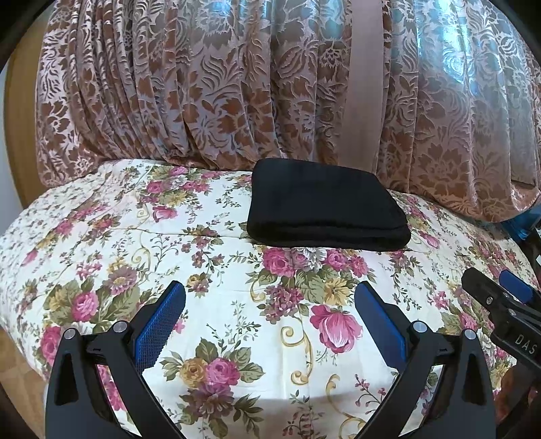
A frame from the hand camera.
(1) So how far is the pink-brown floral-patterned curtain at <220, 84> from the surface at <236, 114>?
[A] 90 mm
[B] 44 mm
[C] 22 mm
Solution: [A] 90 mm
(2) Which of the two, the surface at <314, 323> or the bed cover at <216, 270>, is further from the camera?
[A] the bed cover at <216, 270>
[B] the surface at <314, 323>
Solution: [A] the bed cover at <216, 270>
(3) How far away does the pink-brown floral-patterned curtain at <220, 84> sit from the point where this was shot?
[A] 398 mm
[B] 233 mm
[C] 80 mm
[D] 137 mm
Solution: [A] 398 mm
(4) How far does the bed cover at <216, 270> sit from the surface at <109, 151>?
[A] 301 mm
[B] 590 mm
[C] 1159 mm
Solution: [B] 590 mm
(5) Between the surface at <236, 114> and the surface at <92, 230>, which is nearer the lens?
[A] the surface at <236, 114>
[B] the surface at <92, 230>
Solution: [B] the surface at <92, 230>
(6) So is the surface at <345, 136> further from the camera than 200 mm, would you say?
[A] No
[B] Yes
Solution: [B] Yes
